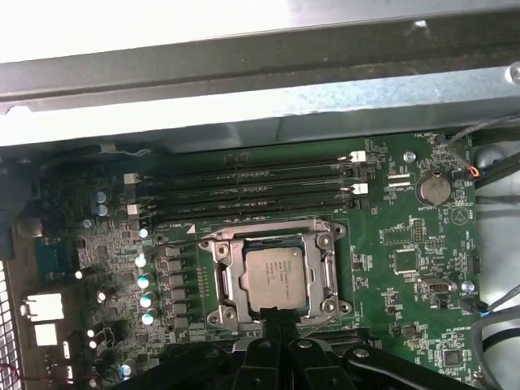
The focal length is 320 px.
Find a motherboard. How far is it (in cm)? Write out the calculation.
Position in the image: (351, 233)
Endpoints: (37, 260), (477, 257)
Apparent size = √((477 − 37)² + (260 − 257)²) = 440 px
Physical size ≈ 30.7 cm
Depth = focal length × physical size / apparent size = 320 × 30.7 / 440 = 22.3 cm
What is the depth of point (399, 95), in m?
0.07
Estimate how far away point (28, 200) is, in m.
0.18
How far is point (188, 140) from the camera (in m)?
0.21
